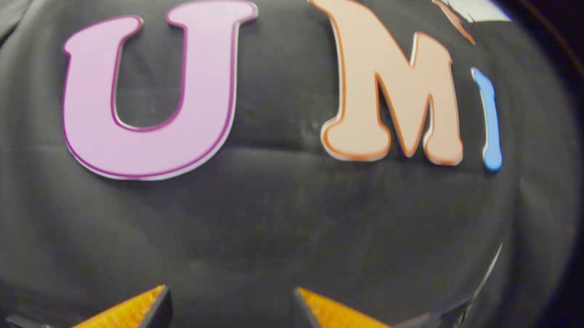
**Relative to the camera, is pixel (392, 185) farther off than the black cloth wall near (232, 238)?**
Yep

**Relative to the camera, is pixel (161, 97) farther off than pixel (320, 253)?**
Nope

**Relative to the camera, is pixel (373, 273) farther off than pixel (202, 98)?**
Yep

